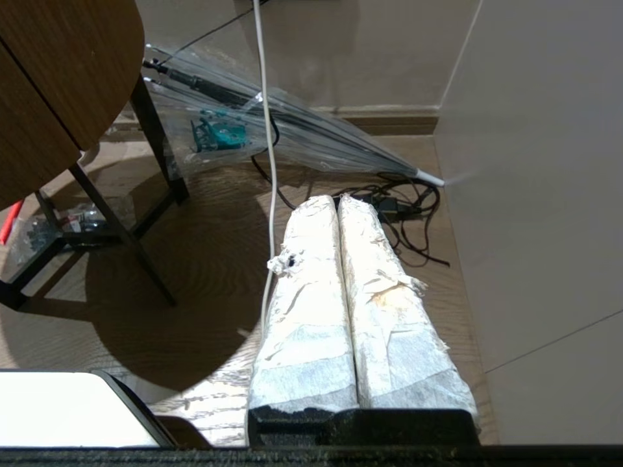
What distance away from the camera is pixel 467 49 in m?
0.72

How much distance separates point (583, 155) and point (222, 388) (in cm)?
61.5

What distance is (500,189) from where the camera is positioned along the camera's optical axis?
23.97 inches

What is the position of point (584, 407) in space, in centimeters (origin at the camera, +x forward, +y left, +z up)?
(42.8, -28.0, -17.8)

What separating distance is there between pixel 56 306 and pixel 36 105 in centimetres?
58.5

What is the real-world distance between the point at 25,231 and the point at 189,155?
1.197ft

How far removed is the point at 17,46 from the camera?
0.880ft

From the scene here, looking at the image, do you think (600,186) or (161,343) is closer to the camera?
(600,186)

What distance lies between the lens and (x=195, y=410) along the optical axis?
26.98 inches

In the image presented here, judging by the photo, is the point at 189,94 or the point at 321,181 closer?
the point at 189,94

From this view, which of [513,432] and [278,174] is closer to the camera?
[513,432]

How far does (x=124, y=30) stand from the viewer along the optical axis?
351 mm

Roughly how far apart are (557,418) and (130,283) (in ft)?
2.33

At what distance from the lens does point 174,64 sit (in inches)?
28.69

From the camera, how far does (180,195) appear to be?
0.87 meters

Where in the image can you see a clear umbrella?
(284, 123)

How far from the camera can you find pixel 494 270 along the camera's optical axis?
0.64m

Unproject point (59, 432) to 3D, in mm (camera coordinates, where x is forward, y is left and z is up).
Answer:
(428, 267, -212)
